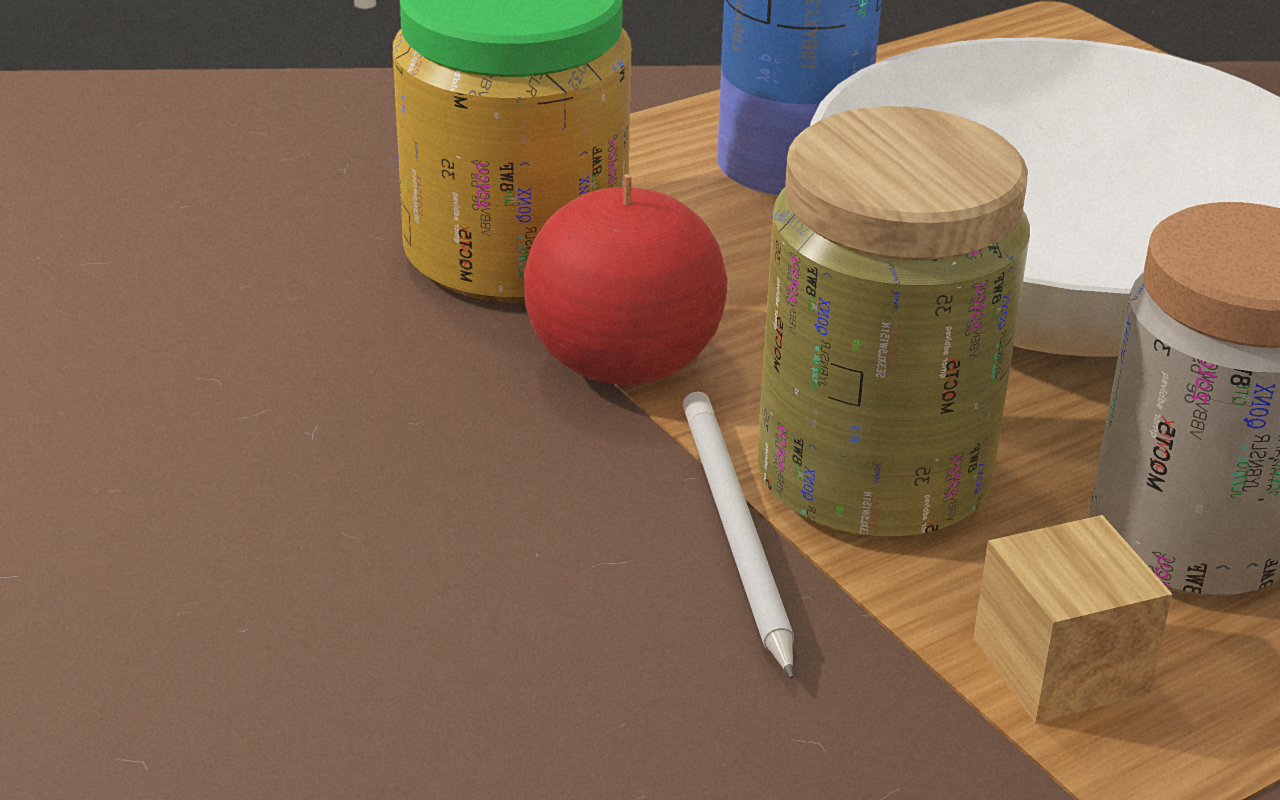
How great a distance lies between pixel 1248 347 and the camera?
547 mm

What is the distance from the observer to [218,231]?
0.764 metres

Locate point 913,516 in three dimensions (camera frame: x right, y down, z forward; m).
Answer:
(0.082, 0.035, 0.606)

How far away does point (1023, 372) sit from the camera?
2.278ft

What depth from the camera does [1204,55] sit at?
2.539 metres

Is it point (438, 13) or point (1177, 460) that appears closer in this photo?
point (1177, 460)

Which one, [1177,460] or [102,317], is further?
[102,317]

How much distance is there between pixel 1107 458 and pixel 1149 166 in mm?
217

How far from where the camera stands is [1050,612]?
535 millimetres

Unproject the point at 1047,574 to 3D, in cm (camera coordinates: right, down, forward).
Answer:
(11.0, 4.7, 54.8)

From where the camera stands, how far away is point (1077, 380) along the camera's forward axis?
0.691m

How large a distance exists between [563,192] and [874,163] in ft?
0.506

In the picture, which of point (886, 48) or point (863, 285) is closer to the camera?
point (863, 285)

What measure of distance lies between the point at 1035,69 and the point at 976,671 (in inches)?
12.02

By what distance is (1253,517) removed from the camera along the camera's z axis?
57.4cm

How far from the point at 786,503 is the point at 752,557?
0.031m

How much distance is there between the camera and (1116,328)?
647mm
